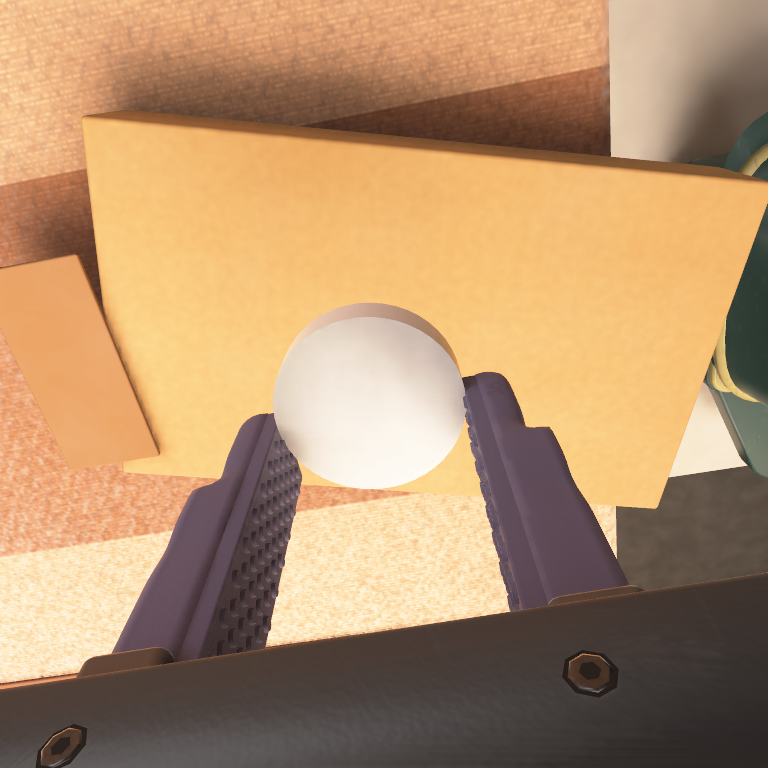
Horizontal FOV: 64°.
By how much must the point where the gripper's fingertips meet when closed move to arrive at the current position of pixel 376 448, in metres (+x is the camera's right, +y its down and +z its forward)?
(-0.001, 0.004, -0.007)

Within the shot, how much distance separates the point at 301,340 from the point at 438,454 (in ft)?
0.138

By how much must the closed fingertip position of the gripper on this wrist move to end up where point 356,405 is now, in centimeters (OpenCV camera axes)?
(-0.5, -0.6, -1.2)

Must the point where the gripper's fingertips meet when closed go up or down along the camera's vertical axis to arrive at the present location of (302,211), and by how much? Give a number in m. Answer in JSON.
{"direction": "up", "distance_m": 0.088}

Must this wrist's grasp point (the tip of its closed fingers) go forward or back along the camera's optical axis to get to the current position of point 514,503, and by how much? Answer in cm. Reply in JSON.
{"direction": "back", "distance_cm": 5.3}

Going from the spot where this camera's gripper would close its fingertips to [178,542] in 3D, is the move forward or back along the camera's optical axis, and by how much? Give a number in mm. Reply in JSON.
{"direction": "back", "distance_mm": 44}

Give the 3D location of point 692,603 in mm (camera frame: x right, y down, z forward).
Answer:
(30, 21, 59)

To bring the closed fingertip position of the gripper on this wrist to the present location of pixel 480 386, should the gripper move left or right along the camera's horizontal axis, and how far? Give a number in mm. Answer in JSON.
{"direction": "right", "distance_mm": 23}

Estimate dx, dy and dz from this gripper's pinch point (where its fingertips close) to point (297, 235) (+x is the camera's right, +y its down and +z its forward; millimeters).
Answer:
(-38, -78, 126)

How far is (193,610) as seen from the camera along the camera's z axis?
3.62 inches

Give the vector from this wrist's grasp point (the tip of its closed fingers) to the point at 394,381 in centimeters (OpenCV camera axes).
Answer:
(0.4, -1.2, -1.4)

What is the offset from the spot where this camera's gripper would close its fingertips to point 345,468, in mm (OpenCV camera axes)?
(-8, 9, -5)

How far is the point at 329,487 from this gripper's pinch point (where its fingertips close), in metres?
0.259

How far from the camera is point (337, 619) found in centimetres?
45.6

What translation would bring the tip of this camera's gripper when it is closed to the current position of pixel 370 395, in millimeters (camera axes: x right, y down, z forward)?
(-2, -8, -13)

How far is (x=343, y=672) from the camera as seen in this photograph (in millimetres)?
60

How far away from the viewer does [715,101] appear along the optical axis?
1.005 meters

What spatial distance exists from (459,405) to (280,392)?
41 millimetres

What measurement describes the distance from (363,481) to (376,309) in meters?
0.042

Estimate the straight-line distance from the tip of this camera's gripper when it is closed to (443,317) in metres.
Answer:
0.154
